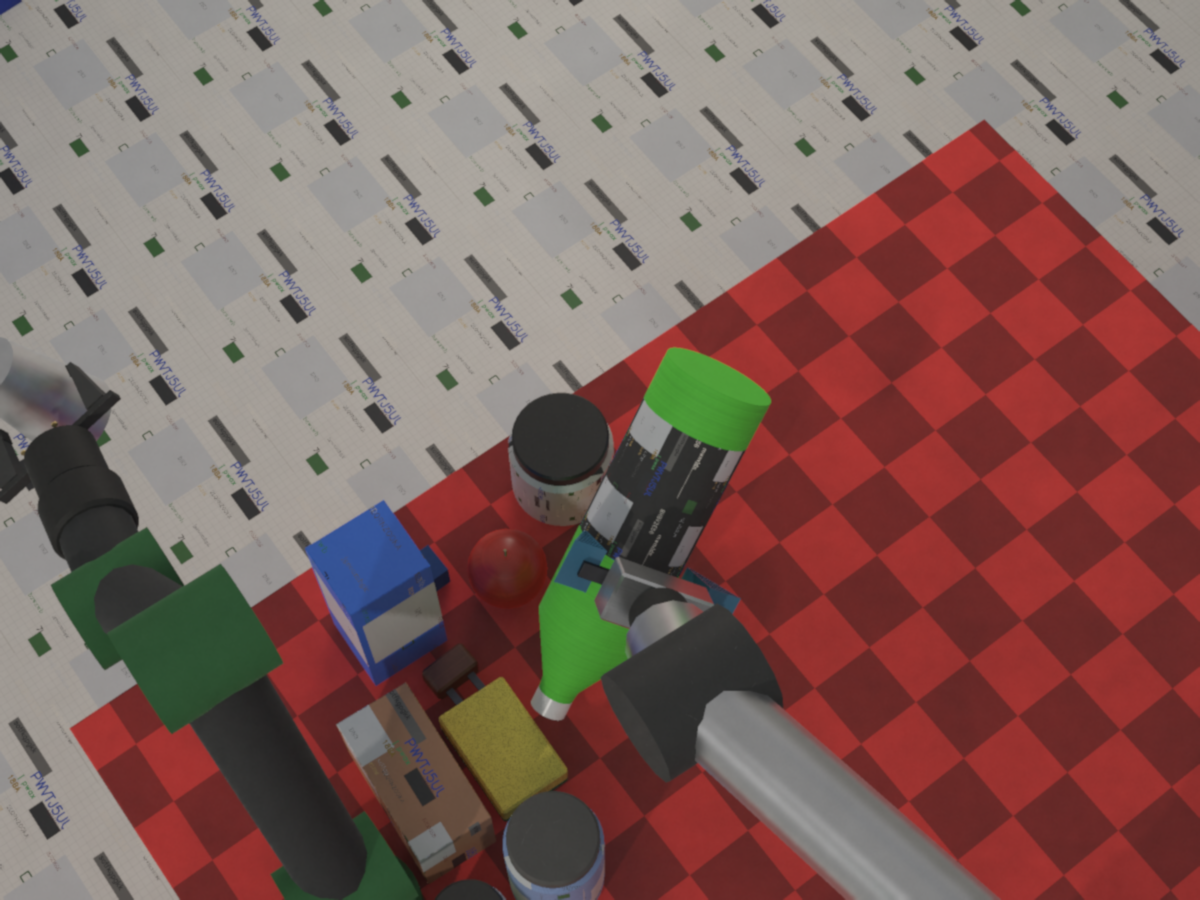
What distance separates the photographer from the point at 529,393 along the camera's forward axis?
2.329m

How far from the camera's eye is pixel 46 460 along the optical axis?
1.401 metres

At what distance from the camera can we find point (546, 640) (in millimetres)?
1432

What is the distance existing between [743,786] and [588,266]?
132.3 cm

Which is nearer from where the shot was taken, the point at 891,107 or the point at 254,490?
the point at 254,490

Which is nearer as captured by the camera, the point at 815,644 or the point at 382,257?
the point at 815,644

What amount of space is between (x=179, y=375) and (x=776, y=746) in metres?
1.373

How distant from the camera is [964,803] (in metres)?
1.470

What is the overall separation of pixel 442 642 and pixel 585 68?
4.066 ft

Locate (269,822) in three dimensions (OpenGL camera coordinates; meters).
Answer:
(-0.221, -0.249, -1.219)

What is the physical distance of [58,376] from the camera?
1.469 metres

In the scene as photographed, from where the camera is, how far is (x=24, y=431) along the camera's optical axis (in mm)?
1477

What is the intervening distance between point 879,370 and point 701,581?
0.346 meters

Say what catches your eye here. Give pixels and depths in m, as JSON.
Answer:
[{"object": "jar", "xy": [559, 457], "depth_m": 1.496}]

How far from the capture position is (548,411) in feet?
4.969

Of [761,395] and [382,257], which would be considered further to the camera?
[382,257]

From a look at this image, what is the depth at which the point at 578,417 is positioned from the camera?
1.512 meters

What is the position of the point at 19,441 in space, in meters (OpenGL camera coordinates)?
(-0.733, 0.011, -2.301)
